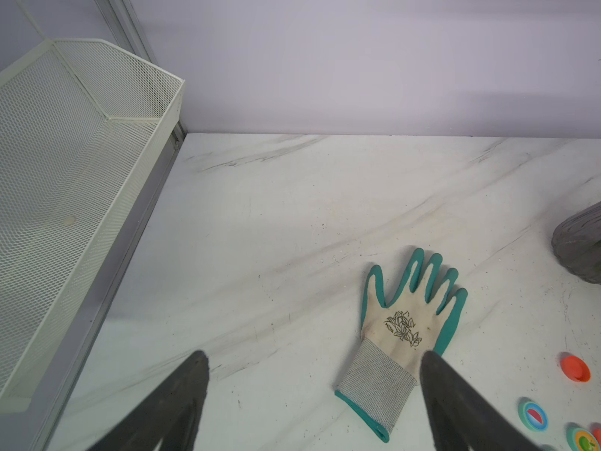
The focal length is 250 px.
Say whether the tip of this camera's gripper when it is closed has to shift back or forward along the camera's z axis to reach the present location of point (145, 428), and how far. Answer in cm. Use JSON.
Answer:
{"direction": "back", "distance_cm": 3.3}

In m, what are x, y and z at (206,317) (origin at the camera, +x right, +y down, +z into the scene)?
(-0.127, 0.117, 0.356)

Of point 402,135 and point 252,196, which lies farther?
point 402,135

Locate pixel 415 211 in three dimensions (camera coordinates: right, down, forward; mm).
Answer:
(199, -23, 424)

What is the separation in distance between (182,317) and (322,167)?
0.330m

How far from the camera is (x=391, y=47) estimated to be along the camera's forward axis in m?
0.426

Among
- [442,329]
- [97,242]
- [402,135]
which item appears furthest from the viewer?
[402,135]

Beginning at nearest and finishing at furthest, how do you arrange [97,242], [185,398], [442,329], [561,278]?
1. [185,398]
2. [97,242]
3. [442,329]
4. [561,278]

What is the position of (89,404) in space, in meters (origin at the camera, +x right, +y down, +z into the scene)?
(-0.245, 0.195, 0.314)

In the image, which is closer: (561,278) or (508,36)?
(561,278)

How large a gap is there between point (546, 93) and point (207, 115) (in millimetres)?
688

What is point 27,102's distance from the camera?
0.282 meters

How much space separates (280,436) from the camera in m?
0.281

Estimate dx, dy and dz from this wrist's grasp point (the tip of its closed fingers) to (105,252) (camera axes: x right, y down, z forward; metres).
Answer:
(-0.178, -0.027, 0.141)

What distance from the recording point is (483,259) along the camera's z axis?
37.1 cm

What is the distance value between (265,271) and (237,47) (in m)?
0.369

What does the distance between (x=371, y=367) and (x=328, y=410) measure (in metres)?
0.066

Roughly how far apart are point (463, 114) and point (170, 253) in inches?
23.89

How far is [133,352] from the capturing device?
1.114 feet

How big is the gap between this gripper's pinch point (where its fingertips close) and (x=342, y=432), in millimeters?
248

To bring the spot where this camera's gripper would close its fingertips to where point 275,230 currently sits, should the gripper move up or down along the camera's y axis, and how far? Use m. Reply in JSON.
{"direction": "up", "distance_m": 0.041}

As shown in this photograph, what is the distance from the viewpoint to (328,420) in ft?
0.933

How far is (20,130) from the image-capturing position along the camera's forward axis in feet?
0.900

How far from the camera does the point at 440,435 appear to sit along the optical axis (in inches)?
3.18

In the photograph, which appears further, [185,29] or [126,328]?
[185,29]

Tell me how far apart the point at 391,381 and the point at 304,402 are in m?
0.104

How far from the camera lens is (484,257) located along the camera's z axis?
37.2cm
